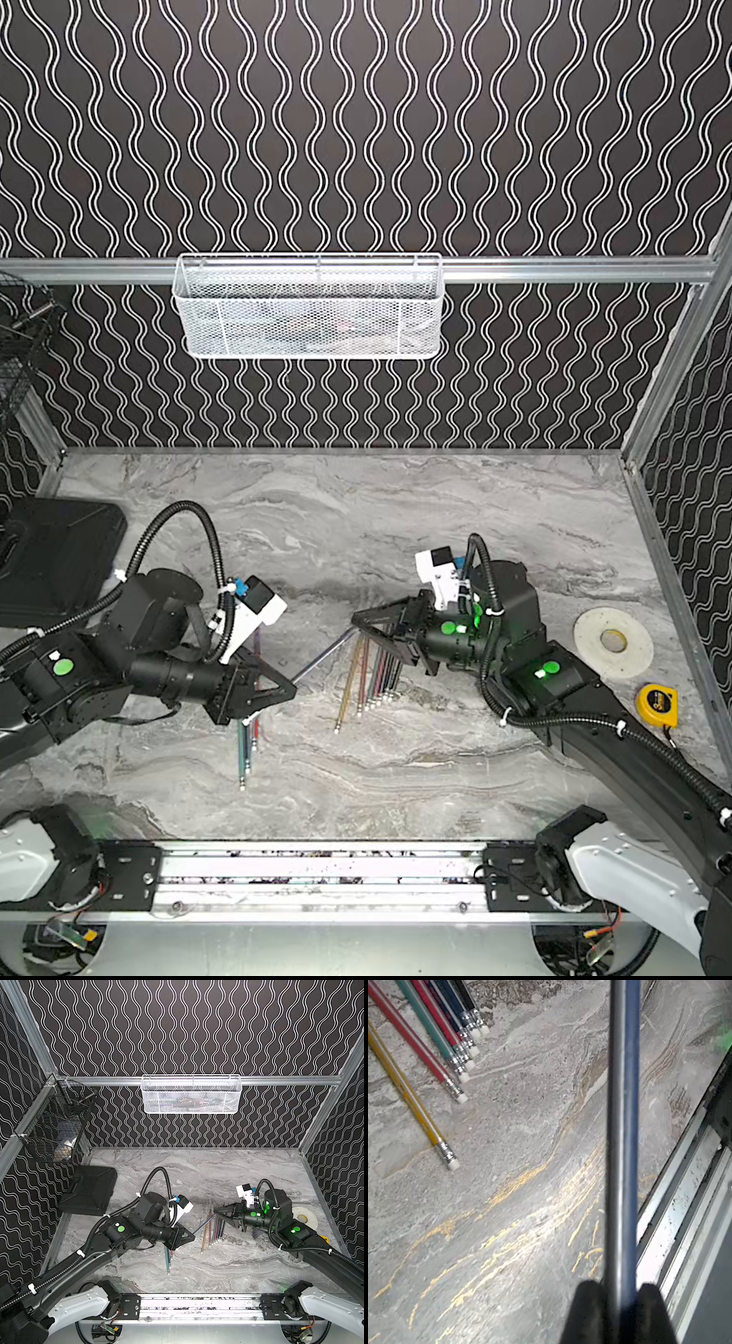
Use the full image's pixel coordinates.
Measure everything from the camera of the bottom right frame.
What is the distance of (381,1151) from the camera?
0.909ft

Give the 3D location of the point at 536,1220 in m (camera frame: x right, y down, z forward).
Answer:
(-0.007, 0.036, 0.314)

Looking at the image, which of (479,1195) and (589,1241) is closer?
(479,1195)

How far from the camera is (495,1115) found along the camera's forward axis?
0.307 meters

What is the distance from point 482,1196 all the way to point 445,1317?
6.8cm

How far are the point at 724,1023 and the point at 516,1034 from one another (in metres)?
0.249

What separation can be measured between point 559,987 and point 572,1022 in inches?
1.17

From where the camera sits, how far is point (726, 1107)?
1.300ft

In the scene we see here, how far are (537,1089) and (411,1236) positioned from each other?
0.123 meters

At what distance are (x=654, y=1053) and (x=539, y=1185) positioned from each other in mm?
161

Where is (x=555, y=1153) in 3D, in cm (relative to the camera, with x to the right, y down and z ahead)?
(0.6, -0.8, 32.4)

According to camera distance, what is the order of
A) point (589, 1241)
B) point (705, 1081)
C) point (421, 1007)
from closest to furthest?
point (421, 1007) < point (589, 1241) < point (705, 1081)

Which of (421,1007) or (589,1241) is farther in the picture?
(589,1241)

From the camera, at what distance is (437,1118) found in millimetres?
291

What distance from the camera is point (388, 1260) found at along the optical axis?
0.907 feet

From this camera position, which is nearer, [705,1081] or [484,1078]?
[484,1078]

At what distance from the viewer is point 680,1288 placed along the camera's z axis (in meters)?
0.361

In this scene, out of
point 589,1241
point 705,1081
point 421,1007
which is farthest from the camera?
point 705,1081

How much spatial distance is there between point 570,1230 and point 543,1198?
31mm

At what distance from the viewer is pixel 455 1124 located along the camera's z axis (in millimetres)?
295

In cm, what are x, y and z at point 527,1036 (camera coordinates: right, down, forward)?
(-1.7, -9.3, 32.1)

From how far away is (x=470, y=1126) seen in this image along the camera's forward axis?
30.0cm

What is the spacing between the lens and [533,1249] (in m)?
0.313
